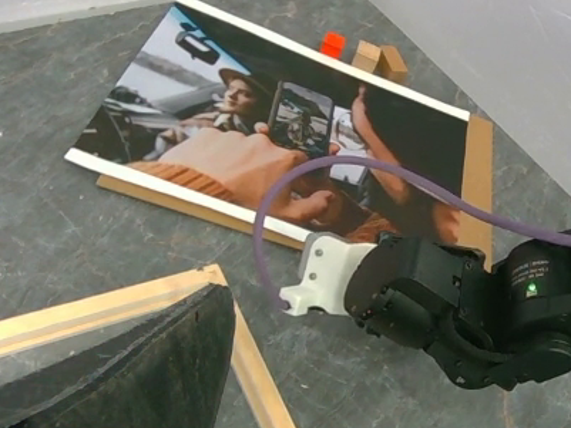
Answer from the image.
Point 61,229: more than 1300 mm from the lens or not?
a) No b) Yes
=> a
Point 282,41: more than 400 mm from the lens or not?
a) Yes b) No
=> a
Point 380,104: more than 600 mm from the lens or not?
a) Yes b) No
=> a
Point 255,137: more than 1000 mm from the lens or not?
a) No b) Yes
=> a
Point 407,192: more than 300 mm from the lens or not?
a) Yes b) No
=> a
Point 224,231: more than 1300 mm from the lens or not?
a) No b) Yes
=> a
